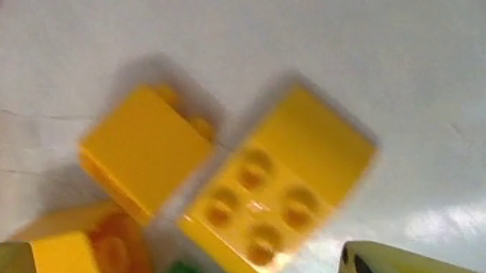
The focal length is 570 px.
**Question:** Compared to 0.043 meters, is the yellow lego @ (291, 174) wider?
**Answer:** no

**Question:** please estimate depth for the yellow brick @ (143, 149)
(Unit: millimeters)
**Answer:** Around 172 millimeters.

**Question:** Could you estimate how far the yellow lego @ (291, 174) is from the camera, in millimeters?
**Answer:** 161 millimeters.

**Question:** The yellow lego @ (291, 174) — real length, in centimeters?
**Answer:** around 5.8 centimeters

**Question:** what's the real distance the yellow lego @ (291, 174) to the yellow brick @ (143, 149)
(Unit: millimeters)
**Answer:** Close to 44 millimeters.

